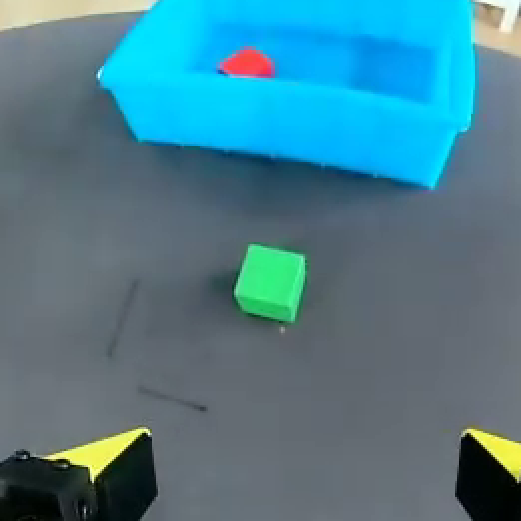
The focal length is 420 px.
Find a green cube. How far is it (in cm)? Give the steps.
Pixel: (268, 282)
Endpoints: (262, 317), (278, 247)
Span in pixels = √((278 - 262)² + (317 - 247)²) = 72 px
Physical span ≈ 3.8 cm
Depth = focal length · physical span / span in pixels = 420 · 3.8 / 72 = 22.2 cm
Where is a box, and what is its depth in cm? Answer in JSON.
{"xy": [286, 126], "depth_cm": 23.7}
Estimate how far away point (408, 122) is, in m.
0.209
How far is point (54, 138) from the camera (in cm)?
28.6
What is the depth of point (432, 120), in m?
0.202
